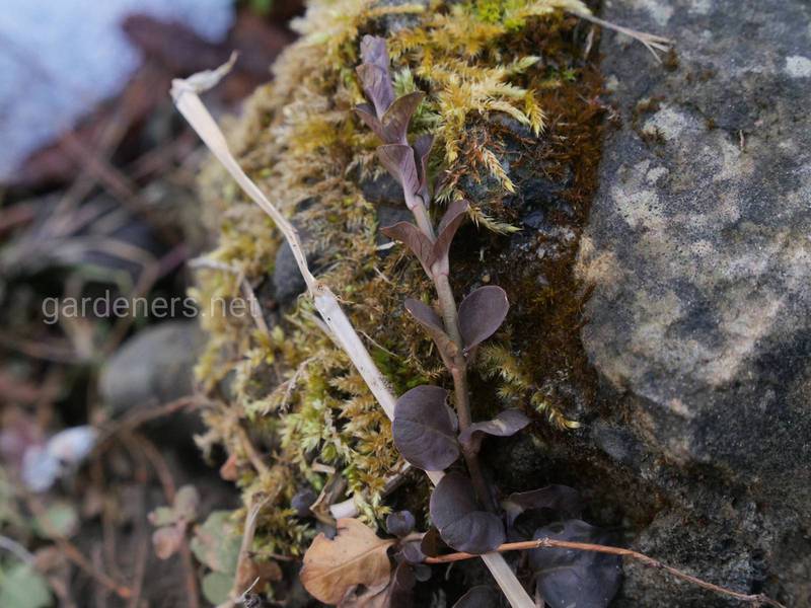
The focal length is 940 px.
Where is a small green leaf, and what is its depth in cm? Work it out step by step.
Position in the image: (217, 543)
Endpoints: (213, 512), (221, 572)
Apparent span = √((221 − 213)² + (572 − 512)²) = 61 px
Physical span ≈ 1.4 cm
Distance from the camera = focal length × physical span / apparent span = 940 × 1.4 / 61 = 21.6 cm
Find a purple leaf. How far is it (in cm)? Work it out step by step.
Position in the image: (425, 429)
Endpoints: (416, 387), (435, 470)
Apparent span = √((435 − 416)² + (470 − 387)²) = 85 px
Physical span ≈ 1.6 cm
Distance from the camera = focal length × physical span / apparent span = 940 × 1.6 / 85 = 17.7 cm
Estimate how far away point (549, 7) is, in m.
0.20
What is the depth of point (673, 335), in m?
0.17
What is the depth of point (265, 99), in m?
0.25
